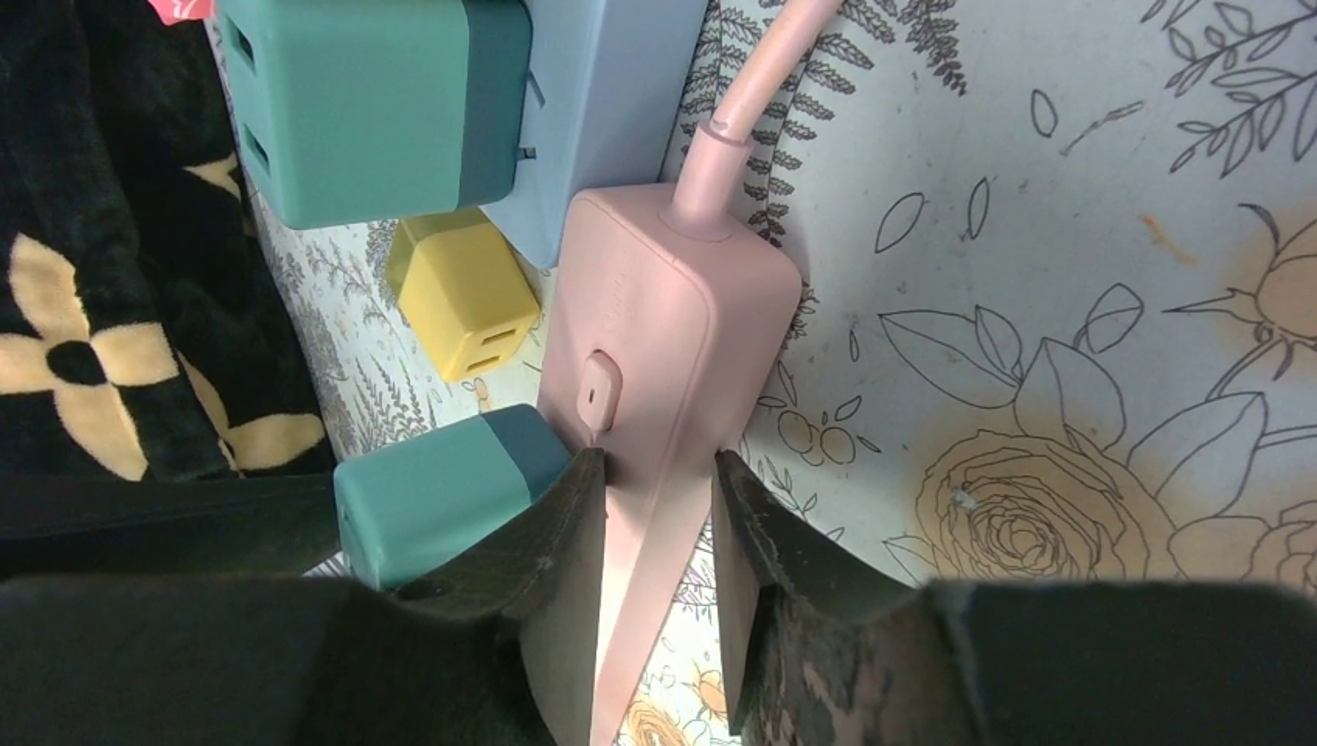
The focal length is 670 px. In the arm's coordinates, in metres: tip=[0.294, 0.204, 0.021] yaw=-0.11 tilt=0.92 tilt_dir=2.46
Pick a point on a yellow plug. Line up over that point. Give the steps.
Yellow plug: pixel (468, 306)
Going straight down, the gripper lands at: (661, 463)
Error right in the image ≈ -0.078 m
Error up in the image ≈ 0.019 m
Image right, in the arm's axes = (cos(yaw), sin(yaw)) = (cos(-0.11), sin(-0.11)) = (0.994, -0.110)
Image up, in the arm's axes = (-sin(yaw), cos(yaw)) = (0.110, 0.994)
Move = error right * image right + error up * image up = -0.078 * (0.994, -0.110) + 0.019 * (0.110, 0.994) = (-0.075, 0.027) m
Target = tip + move = (0.294, 0.204) + (-0.075, 0.027) = (0.219, 0.231) m
Distance to move = sqrt((-0.075)^2 + 0.027^2) = 0.080 m
Lined up to begin with (within 0.02 m)? 0.080 >= 0.02, so no
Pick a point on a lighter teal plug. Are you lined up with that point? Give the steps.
Lighter teal plug: pixel (432, 490)
Going straight down, the gripper lands at: (661, 463)
Error right in the image ≈ -0.019 m
Error up in the image ≈ 0.004 m
Image right, in the arm's axes = (cos(yaw), sin(yaw)) = (cos(-0.11), sin(-0.11)) = (0.994, -0.110)
Image up, in the arm's axes = (-sin(yaw), cos(yaw)) = (0.110, 0.994)
Move = error right * image right + error up * image up = -0.019 * (0.994, -0.110) + 0.004 * (0.110, 0.994) = (-0.018, 0.006) m
Target = tip + move = (0.294, 0.204) + (-0.018, 0.006) = (0.276, 0.210) m
Distance to move = sqrt((-0.018)^2 + 0.006^2) = 0.019 m
Lined up (within 0.02 m)? 0.019 < 0.02, so yes
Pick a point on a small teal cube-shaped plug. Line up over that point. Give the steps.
Small teal cube-shaped plug: pixel (376, 84)
Going straight down, the gripper lands at: (661, 463)
Error right in the image ≈ -0.025 m
Error up in the image ≈ 0.078 m
Image right, in the arm's axes = (cos(yaw), sin(yaw)) = (cos(-0.11), sin(-0.11)) = (0.994, -0.110)
Image up, in the arm's axes = (-sin(yaw), cos(yaw)) = (0.110, 0.994)
Move = error right * image right + error up * image up = -0.025 * (0.994, -0.110) + 0.078 * (0.110, 0.994) = (-0.016, 0.080) m
Target = tip + move = (0.294, 0.204) + (-0.016, 0.080) = (0.278, 0.284) m
Distance to move = sqrt((-0.016)^2 + 0.080^2) = 0.082 m
Lined up to begin with (within 0.02 m)? 0.082 >= 0.02, so no
